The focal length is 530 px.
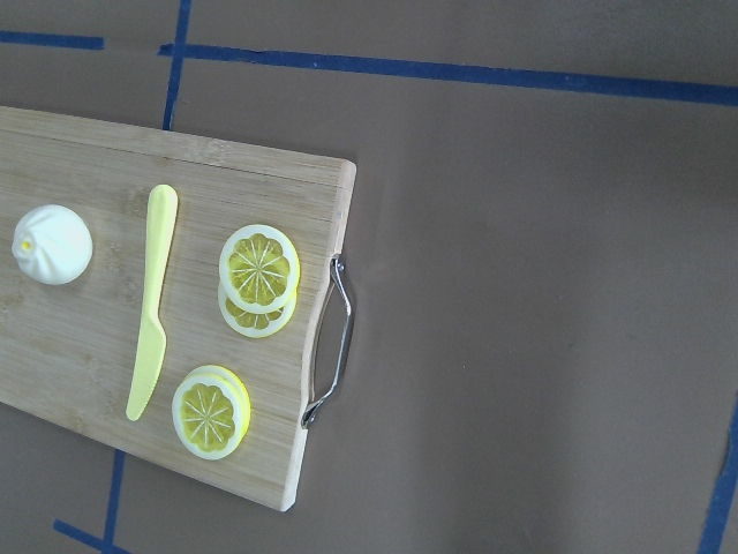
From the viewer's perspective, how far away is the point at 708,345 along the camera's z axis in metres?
0.296

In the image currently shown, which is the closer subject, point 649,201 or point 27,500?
point 649,201

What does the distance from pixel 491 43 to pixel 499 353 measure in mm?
191

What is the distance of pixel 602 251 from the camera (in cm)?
31.1

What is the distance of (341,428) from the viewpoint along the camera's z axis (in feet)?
1.192

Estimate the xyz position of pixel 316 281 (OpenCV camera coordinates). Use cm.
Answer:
(-3.5, 0.4, 34.9)

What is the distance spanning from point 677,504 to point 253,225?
306mm

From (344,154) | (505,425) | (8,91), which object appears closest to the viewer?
(505,425)

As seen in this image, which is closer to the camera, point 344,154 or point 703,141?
point 703,141

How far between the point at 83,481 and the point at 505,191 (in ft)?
1.314

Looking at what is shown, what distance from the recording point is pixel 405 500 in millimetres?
352

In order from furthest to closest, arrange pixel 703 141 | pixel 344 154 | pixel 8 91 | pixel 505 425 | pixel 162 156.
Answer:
pixel 8 91
pixel 162 156
pixel 344 154
pixel 505 425
pixel 703 141

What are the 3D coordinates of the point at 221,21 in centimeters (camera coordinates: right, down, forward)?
(-10.7, -18.2, 38.3)

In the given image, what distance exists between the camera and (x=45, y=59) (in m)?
0.435

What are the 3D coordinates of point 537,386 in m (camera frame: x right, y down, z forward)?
(0.102, 0.067, 0.324)

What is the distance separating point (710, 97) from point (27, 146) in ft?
1.581

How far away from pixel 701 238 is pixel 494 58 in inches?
6.25

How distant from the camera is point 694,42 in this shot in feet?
0.961

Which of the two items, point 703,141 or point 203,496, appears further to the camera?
point 203,496

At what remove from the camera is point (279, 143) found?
37.1 centimetres

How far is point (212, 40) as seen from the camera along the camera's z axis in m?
0.386

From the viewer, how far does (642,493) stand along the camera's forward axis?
308 mm

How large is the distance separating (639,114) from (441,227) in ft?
0.424
